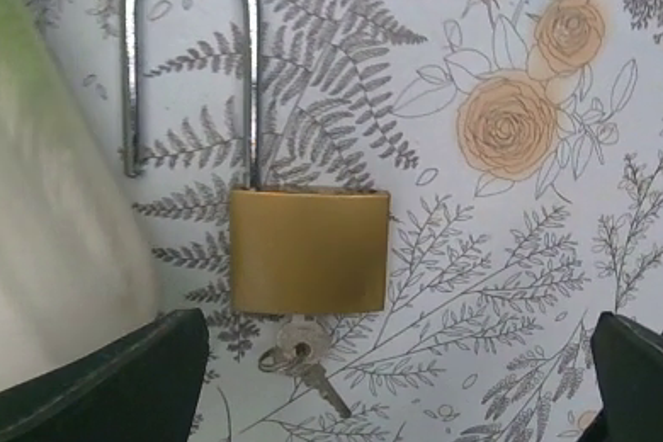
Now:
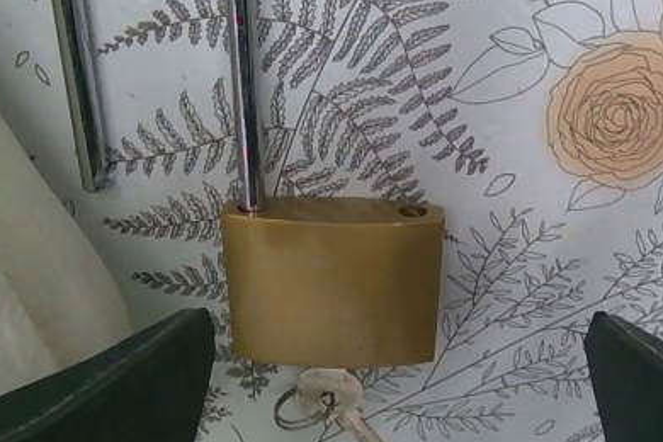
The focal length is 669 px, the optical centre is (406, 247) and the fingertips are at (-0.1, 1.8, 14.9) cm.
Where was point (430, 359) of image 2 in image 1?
[381, 317]
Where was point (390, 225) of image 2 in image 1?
[353, 197]
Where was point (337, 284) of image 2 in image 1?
[313, 245]
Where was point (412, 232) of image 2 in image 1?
[367, 202]
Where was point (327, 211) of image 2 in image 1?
[305, 191]
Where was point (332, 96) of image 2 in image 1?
[309, 110]
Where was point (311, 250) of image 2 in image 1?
[295, 217]
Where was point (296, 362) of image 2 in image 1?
[280, 313]
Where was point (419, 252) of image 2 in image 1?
[372, 218]
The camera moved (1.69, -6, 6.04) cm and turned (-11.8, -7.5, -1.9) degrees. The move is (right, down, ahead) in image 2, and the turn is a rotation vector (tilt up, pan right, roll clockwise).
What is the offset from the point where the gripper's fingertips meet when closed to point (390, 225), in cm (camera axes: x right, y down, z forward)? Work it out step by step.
Same point in image 1: (353, 197)
Lens distortion: small
Corrected for the turn = (353, 197) rotated by (11.8, 7.5, 1.9) degrees = (445, 54)
Parallax in y = 54 - 225 = -171 px
Pixels from centre = 54 - 247 = -193 px
Depth = (focal length * move down - pixels from centre * move ahead) / parallax = (669 * (-6) - (-193) * 6.04) / (-171) = (-4014 - (-1165.72)) / (-171) = -2848.28 / (-171) = 16.7 cm
Right of the camera = (x - centre x) * depth / focal length = (390 - 406) * 16.7 / 669 = -0.4 cm
Down from the camera = (y - centre y) * depth / focal length = (225 - 247) * 16.7 / 669 = -0.5 cm
Offset = (right, down, depth) - fingertips = (-0.4, -0.5, 16.7) - (-0.1, 1.8, 14.9) = (-0.3, -2.3, 1.8) cm
Between the fingers? no
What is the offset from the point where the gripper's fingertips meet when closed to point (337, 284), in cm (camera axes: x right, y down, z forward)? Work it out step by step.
Same point in image 1: (313, 245)
Lens distortion: small
Corrected for the turn = (313, 245) rotated by (11.8, 7.5, 1.9) degrees = (403, 104)
Parallax in y = 104 - 284 = -180 px
Pixels from centre = 104 - 247 = -143 px
Depth = (focal length * move down - pixels from centre * move ahead) / parallax = (669 * (-6) - (-143) * 6.04) / (-180) = (-4014 - (-863.72)) / (-180) = -3150.28 / (-180) = 17.5 cm
Right of the camera = (x - centre x) * depth / focal length = (337 - 406) * 17.5 / 669 = -1.8 cm
Down from the camera = (y - centre y) * depth / focal length = (284 - 247) * 17.5 / 669 = 1.0 cm
Offset = (right, down, depth) - fingertips = (-1.8, 1.0, 17.5) - (-0.1, 1.8, 14.9) = (-1.7, -0.8, 2.6) cm
Between the fingers? no
